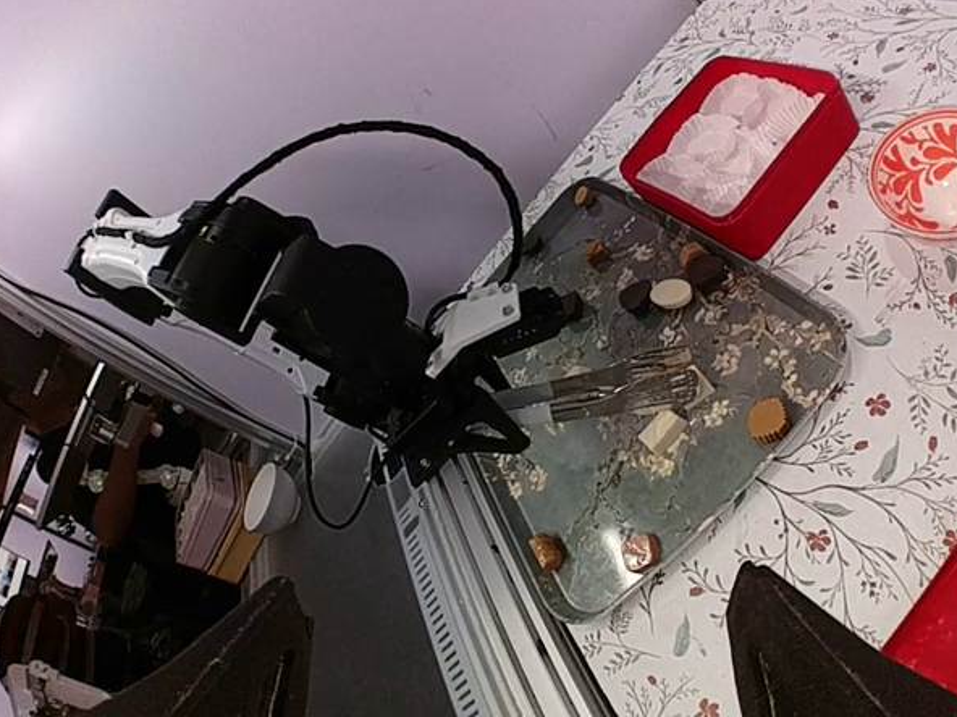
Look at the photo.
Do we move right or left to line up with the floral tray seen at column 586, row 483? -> right
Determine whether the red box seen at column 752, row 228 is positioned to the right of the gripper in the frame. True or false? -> true
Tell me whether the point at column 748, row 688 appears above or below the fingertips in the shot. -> below
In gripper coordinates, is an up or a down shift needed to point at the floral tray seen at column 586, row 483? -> down
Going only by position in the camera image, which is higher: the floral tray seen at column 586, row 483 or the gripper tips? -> the floral tray seen at column 586, row 483
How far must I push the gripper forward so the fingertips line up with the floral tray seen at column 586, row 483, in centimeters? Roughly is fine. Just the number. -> 29
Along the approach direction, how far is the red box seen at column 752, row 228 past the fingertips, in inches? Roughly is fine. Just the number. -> 14
